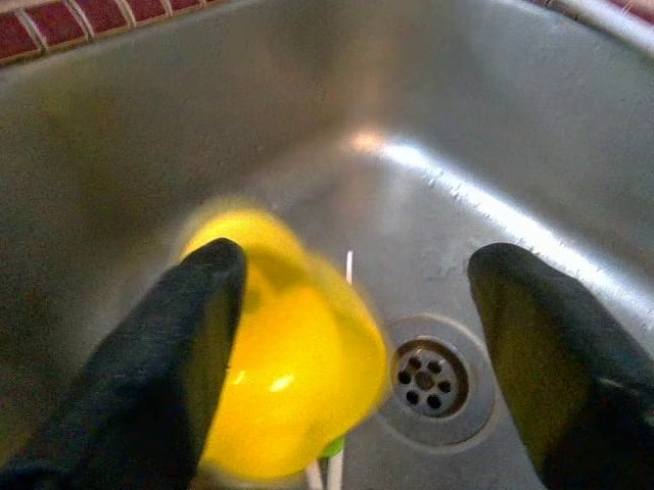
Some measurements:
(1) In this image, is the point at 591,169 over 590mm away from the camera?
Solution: no
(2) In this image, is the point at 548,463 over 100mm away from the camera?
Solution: no
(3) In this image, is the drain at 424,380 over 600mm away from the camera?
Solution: no
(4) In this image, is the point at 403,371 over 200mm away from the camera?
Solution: yes
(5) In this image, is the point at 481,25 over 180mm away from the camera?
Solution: yes
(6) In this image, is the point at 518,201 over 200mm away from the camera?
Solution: yes
